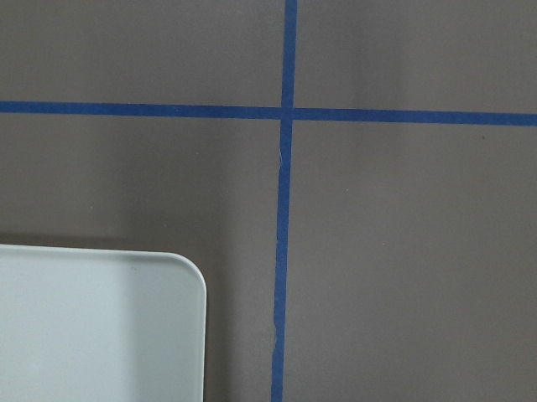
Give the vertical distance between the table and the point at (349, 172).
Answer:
0.0 cm
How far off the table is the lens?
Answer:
33.2 cm
